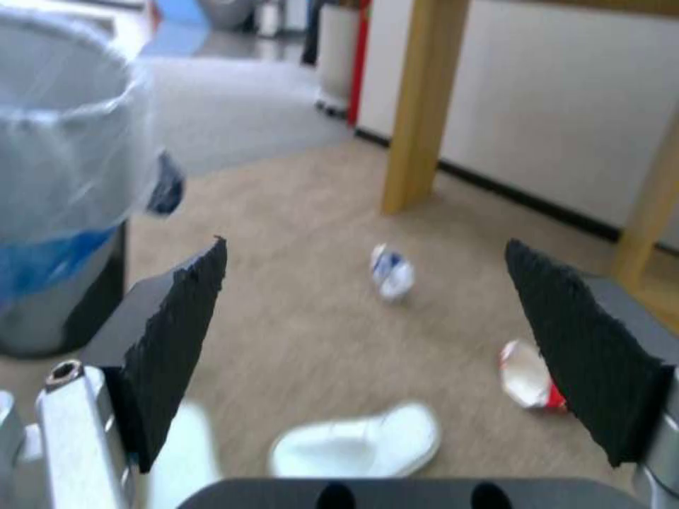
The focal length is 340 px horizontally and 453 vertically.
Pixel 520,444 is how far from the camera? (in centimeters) 56.5
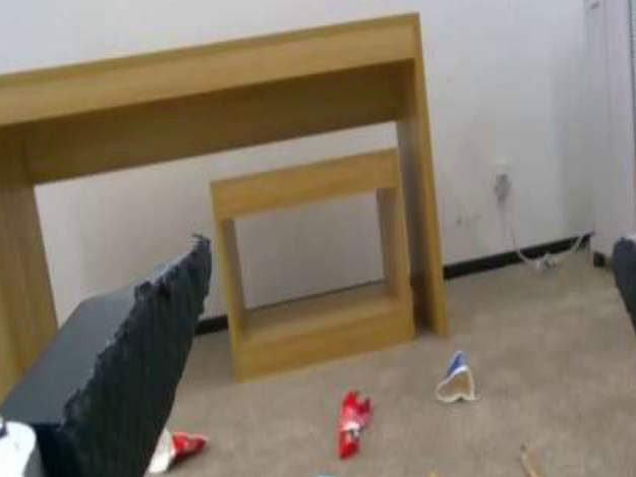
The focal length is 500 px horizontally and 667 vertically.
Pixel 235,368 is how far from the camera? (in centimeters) 157.5
